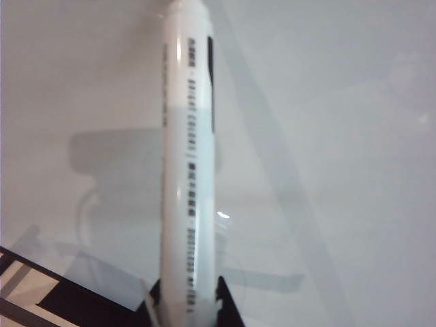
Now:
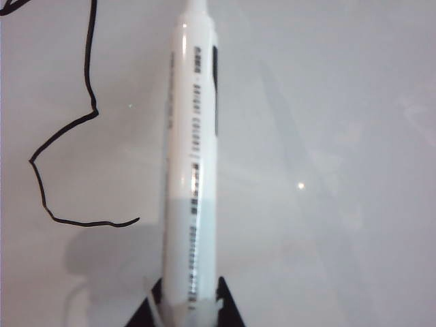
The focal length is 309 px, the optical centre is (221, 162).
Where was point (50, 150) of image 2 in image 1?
out of view
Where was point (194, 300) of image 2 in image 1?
moved
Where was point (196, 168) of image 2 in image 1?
moved
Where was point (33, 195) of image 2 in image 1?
out of view
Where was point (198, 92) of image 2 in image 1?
moved
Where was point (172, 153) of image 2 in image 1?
moved
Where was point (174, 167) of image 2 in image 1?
moved
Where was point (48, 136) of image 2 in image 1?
out of view
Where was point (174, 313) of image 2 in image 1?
moved
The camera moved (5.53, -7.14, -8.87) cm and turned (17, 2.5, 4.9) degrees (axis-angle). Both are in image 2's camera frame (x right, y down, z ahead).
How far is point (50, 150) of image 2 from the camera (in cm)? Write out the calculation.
Same point in image 1: out of view, so can't triangulate
Depth by eye ~ 17.4 cm
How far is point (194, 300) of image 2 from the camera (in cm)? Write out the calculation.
Same point in image 1: it moved, so can't triangulate
Depth by eye ~ 8.0 cm
